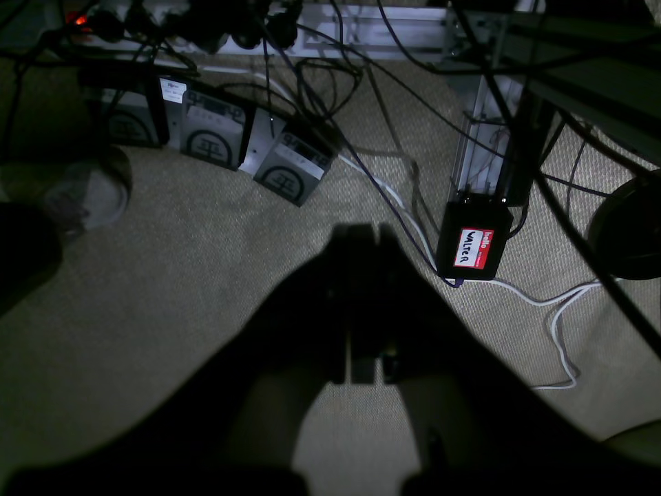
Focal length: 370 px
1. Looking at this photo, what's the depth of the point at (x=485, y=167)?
536 mm
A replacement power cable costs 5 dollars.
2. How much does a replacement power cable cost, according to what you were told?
A replacement power cable costs 5 dollars.
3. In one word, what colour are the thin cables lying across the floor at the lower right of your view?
White
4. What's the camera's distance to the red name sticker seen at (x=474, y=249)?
594 mm
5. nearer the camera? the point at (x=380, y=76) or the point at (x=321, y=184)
the point at (x=380, y=76)
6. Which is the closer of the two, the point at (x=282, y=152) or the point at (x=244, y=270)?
the point at (x=282, y=152)
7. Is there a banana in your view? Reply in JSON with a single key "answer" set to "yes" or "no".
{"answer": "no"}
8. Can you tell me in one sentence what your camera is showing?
A dim view of a beige, carpet-like floor with a metal frame, tangled cables, a row of boxy modules with round logos, and a black box bearing a name sticker, with the dark gripper in the foreground.
